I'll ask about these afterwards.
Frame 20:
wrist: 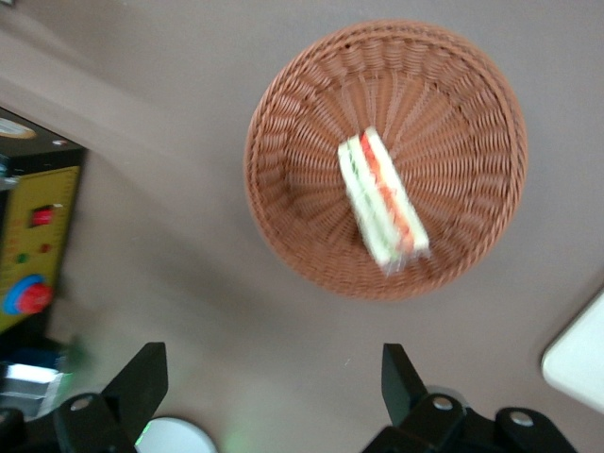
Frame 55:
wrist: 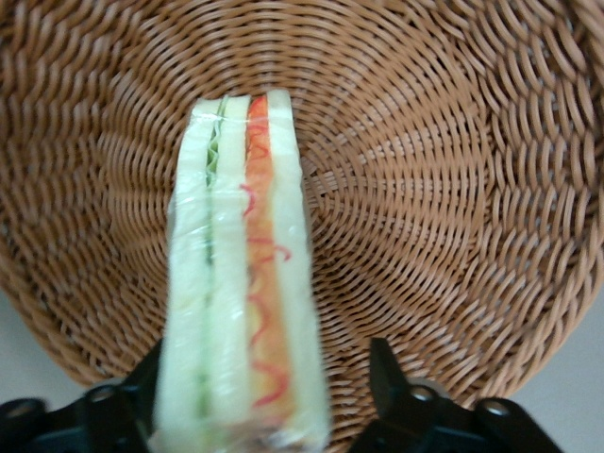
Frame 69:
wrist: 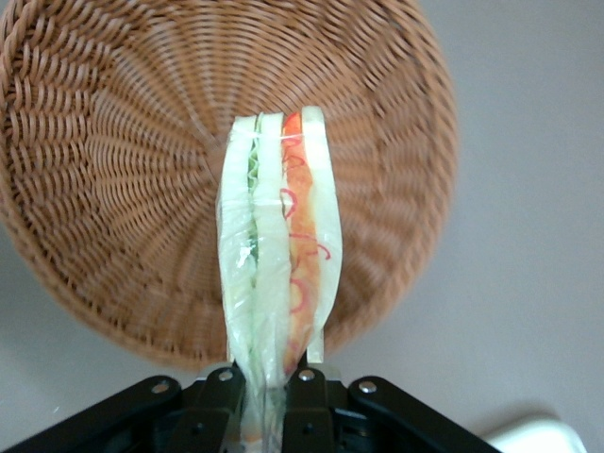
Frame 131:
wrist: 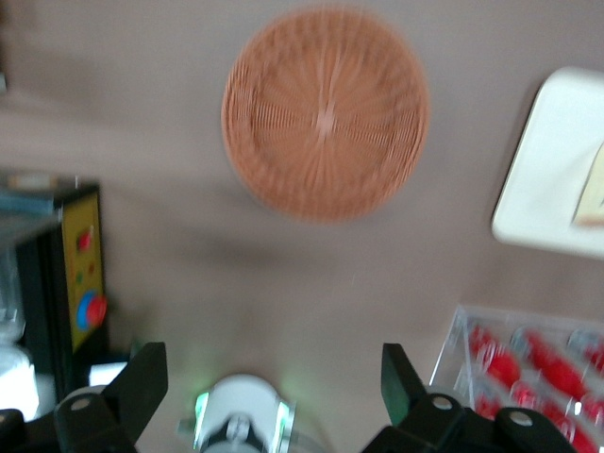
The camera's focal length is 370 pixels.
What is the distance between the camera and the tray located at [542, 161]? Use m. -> 0.587
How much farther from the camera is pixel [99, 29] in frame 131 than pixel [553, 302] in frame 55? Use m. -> 0.358
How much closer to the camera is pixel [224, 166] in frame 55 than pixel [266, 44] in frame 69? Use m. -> 0.111
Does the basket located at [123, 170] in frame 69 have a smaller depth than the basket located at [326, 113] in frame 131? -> Yep.
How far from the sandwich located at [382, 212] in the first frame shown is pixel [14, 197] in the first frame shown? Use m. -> 0.389
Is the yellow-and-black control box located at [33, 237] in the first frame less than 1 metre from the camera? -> Yep.
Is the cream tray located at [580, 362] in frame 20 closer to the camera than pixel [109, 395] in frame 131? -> Nope.
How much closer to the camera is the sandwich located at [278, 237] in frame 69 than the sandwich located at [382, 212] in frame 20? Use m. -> 0.216
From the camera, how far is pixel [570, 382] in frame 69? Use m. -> 0.309
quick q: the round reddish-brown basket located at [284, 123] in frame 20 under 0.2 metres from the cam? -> Nope.
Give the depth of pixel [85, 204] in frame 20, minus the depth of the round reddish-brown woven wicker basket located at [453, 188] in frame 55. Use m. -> 0.313
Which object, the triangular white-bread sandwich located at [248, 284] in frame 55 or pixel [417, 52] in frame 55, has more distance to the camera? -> pixel [417, 52] in frame 55
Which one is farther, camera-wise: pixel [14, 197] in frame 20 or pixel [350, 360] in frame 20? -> pixel [350, 360] in frame 20
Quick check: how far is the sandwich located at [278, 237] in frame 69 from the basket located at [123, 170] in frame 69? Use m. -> 0.184
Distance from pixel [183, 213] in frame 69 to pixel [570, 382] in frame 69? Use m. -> 0.348
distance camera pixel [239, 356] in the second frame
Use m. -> 0.117
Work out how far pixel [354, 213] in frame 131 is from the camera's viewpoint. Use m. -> 0.564
